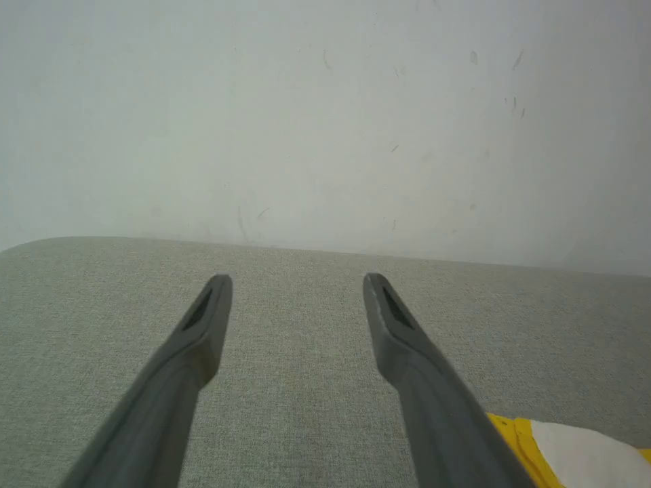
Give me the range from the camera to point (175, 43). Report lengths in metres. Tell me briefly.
Point (175, 43) lies at roughly 0.441 m from the camera.
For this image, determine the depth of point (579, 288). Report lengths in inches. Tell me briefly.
The distance between the lens and point (579, 288) is 16.7 in.
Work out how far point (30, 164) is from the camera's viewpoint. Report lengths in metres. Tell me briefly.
The depth of point (30, 164) is 0.513 m.
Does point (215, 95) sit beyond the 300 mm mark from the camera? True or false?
True.
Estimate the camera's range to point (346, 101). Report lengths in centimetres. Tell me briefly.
The distance from the camera to point (346, 101) is 48.8 cm.
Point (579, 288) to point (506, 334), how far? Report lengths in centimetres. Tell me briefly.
Point (579, 288) and point (506, 334) are 18.2 cm apart.
